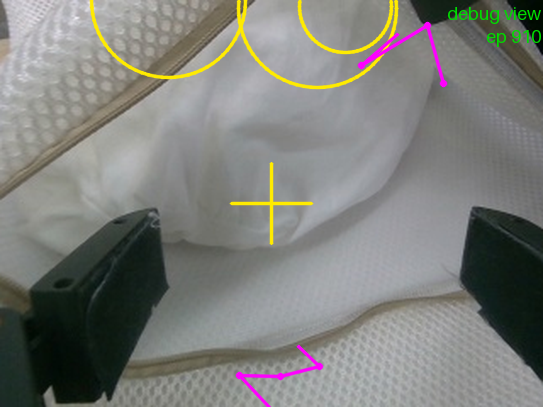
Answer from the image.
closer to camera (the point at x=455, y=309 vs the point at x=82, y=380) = point at x=82, y=380
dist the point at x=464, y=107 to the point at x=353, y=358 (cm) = 22
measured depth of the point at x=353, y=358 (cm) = 15
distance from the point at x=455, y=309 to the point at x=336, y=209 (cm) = 7
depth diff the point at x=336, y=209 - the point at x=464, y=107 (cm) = -8
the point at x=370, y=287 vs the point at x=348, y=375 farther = point at x=370, y=287
